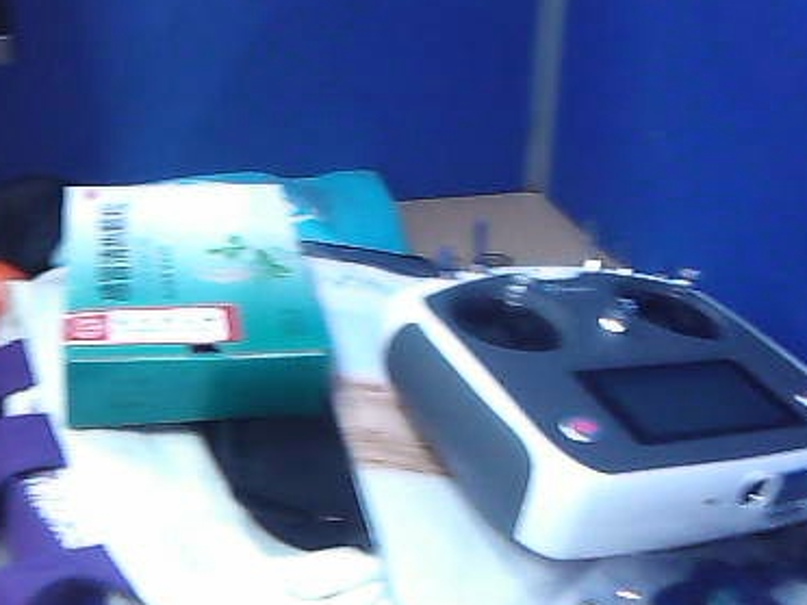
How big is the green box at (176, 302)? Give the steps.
Actual size: about 10.3 cm
Opposite edges: (66, 308), (313, 295)
Size in the image = sqrt((313 - 66)^2 + (308 - 295)^2) = 247 px
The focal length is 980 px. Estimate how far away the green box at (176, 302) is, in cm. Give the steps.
Depth = focal length * actual size / size in the image = 980 * 10.3 / 247 = 40.9 cm
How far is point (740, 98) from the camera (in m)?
0.479
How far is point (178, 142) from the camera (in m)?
0.711
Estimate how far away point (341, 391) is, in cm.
42.2
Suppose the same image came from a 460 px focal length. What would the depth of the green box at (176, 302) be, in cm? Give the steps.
Depth = focal length * actual size / size in the image = 460 * 10.3 / 247 = 19.2 cm
